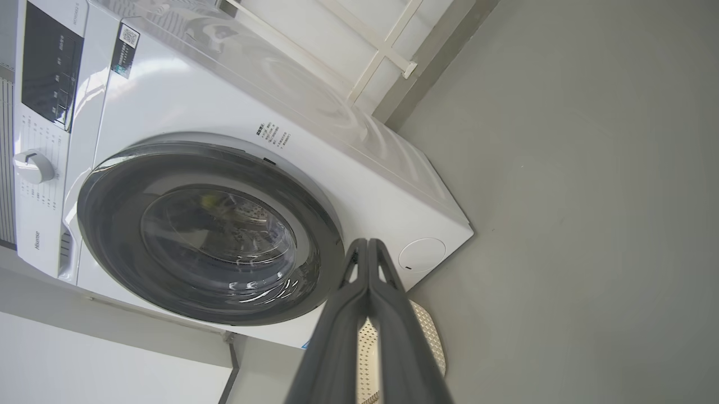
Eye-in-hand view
delta depth point <454, 110> vs point <496, 233>? About 0.34 m.
I want to know how far point <62, 68> is from the camera. About 0.34 m.
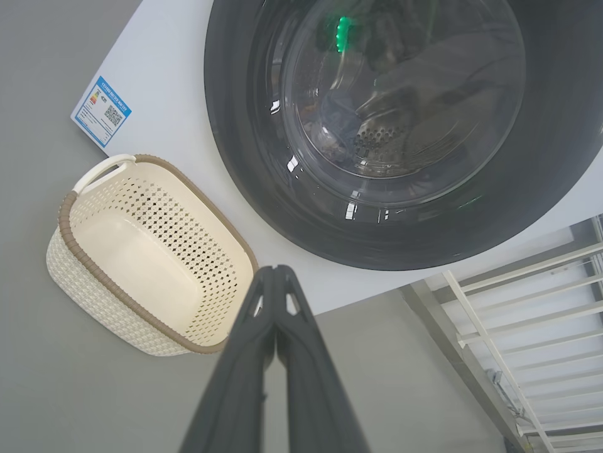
I want to know how far point <19, 62> is from the camera. About 0.46 m.
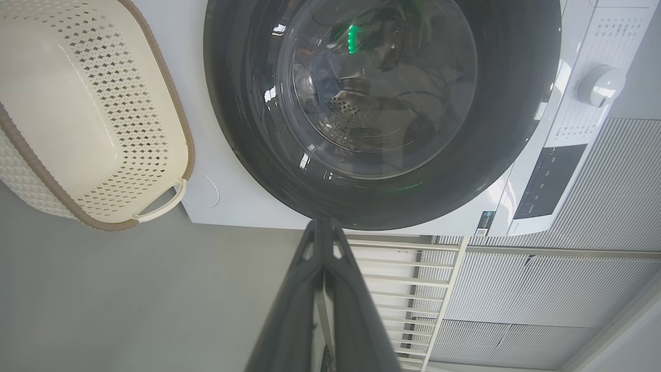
I want to know how far point <204, 70> is from the camera. About 0.39 m.
